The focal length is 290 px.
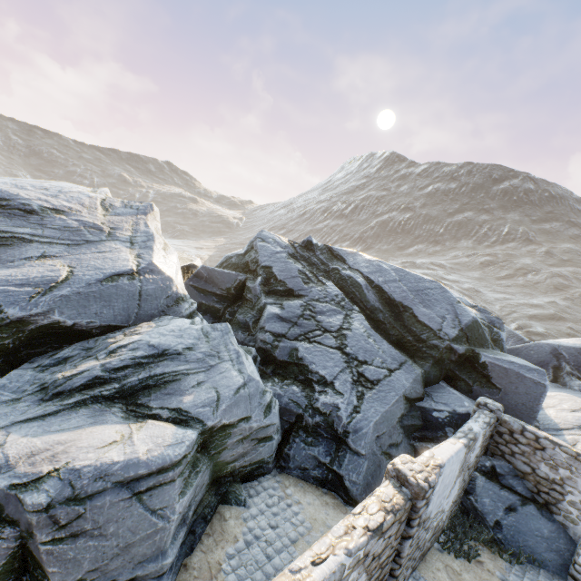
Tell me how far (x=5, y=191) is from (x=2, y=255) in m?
3.71

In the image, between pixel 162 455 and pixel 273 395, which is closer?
pixel 162 455

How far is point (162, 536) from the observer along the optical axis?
5371 mm

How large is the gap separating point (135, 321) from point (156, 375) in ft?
10.2

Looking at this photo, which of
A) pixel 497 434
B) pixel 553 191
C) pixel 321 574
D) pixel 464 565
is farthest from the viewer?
pixel 553 191

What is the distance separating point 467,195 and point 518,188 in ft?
39.5

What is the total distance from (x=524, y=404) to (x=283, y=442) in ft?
30.3

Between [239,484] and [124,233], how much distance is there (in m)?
10.7

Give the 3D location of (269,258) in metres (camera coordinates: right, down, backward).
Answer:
(-1.08, -1.63, -14.71)

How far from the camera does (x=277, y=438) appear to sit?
336 inches

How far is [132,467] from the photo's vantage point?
5289 mm

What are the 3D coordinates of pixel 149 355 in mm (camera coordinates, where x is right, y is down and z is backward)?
(-3933, 1808, -8094)

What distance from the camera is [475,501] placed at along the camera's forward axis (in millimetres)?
8617

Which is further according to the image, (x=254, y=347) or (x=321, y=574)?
(x=254, y=347)

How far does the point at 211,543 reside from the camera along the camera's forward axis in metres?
6.41

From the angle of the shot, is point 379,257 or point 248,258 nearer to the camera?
point 248,258

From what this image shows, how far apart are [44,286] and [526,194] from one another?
97.8 metres

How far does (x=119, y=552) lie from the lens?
5000mm

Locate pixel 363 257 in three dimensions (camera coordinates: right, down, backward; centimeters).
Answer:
(391, -177, -1553)

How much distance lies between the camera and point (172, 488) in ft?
18.1

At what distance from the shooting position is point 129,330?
30.9 feet

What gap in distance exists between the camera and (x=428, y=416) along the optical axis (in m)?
10.8

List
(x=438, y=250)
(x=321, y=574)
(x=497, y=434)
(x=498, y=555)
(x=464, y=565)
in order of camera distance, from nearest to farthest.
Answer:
(x=321, y=574) → (x=464, y=565) → (x=498, y=555) → (x=497, y=434) → (x=438, y=250)
